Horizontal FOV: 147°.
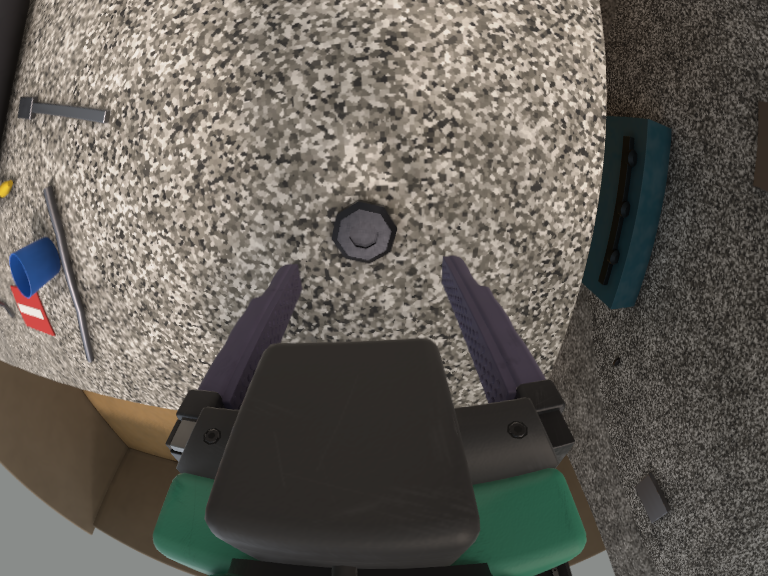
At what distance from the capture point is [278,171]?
20.1 cm

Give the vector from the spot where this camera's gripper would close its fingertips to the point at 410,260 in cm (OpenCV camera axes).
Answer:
(2.9, -1.4, 7.1)

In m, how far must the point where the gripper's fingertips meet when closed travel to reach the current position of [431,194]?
0.09

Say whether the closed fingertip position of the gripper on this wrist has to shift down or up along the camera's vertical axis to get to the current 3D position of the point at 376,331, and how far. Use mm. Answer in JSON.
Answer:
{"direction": "down", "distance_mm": 48}

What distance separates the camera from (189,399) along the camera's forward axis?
0.236ft

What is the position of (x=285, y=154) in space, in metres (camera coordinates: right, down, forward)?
(-0.072, -0.097, 0.195)

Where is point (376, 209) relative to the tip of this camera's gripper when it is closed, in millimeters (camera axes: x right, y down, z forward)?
(2, -47, 40)

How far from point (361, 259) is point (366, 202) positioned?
0.142 feet

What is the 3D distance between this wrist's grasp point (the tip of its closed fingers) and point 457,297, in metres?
0.06

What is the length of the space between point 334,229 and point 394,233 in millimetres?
44

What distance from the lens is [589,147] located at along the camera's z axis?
0.630 ft

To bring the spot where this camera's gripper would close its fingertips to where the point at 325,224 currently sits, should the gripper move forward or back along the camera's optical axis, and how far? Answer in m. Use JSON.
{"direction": "forward", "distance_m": 0.054}

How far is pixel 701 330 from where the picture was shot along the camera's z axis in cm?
46.0

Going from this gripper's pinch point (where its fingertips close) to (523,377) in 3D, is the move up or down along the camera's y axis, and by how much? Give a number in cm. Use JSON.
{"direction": "down", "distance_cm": 3.5}

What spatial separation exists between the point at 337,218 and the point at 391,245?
0.148 feet

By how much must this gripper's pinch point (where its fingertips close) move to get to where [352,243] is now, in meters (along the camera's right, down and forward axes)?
(-0.016, -0.024, 0.050)

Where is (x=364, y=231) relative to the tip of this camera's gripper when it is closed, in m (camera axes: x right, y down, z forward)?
(-0.007, -0.033, 0.050)

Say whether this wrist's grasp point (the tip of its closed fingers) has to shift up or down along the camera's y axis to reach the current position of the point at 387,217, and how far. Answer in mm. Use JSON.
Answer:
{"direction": "up", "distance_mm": 42}

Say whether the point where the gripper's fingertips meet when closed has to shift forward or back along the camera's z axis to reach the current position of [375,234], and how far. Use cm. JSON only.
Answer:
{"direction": "forward", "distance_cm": 5.1}

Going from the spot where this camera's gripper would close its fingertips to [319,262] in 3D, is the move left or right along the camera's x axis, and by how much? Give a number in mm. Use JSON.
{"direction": "left", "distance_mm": 45}
